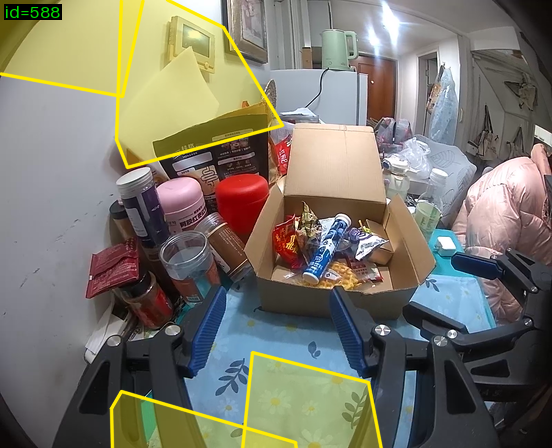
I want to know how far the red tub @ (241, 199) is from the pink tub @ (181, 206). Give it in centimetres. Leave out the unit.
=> 11.3
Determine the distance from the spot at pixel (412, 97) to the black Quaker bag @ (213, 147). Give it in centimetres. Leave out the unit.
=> 343.9
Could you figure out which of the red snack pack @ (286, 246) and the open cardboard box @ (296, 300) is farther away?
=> red snack pack
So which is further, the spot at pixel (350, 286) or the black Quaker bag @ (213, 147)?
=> black Quaker bag @ (213, 147)
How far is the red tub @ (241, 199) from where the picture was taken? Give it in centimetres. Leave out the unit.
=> 35.4
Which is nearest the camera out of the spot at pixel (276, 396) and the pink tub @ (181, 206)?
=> spot at pixel (276, 396)
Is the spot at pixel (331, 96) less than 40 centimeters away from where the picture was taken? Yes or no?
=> no
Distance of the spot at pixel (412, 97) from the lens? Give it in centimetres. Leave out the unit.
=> 221.8
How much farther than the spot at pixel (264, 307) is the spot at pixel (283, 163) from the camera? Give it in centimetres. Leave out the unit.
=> 26.4
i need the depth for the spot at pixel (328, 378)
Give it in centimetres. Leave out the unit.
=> 23.3
